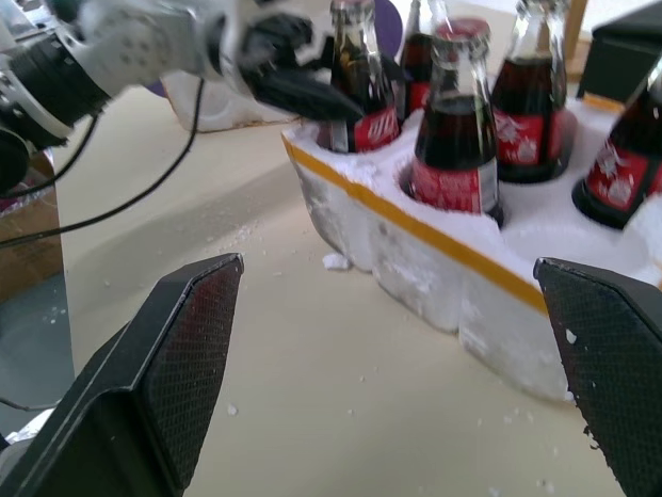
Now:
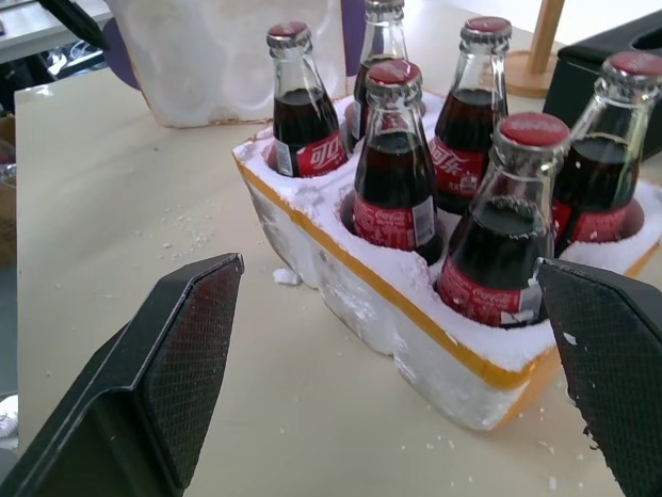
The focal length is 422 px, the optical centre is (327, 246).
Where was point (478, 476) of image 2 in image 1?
[562, 446]
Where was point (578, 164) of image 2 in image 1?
[656, 113]
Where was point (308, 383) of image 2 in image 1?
[370, 363]
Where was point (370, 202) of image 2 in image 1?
[433, 167]
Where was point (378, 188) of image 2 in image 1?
[442, 150]
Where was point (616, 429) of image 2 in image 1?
on the gripper
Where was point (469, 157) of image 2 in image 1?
[528, 121]
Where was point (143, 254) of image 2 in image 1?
[187, 249]
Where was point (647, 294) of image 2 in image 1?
on the gripper
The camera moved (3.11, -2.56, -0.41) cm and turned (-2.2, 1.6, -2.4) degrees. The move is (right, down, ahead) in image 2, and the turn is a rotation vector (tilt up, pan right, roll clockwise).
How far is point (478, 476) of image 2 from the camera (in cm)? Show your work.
Same point in image 1: (562, 446)
Lens distortion: small
With the camera's turn undone = (562, 446) rotated by (2.2, -1.6, 2.4) degrees = (535, 433)
Parallax in x = 535 - 478 = 57 px
Pixels from centre = 535 - 327 = 208 px
Depth = (focal length * move right - pixels from centre * move ahead) / parallax = (422 * 3.11 - 208 * (-0.41)) / 57 = (1312.42 - (-85.28)) / 57 = 1397.7 / 57 = 24.5 cm
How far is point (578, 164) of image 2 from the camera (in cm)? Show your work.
Same point in image 1: (656, 113)
Lens distortion: small
With the camera's turn undone = (656, 113) rotated by (2.2, -1.6, 2.4) degrees = (647, 112)
Parallax in x = 647 - 578 = 69 px
Pixels from centre = 647 - 327 = 320 px
Depth = (focal length * move right - pixels from centre * move ahead) / parallax = (422 * 3.11 - 320 * (-0.41)) / 69 = (1312.42 - (-131.2)) / 69 = 1443.62 / 69 = 20.9 cm
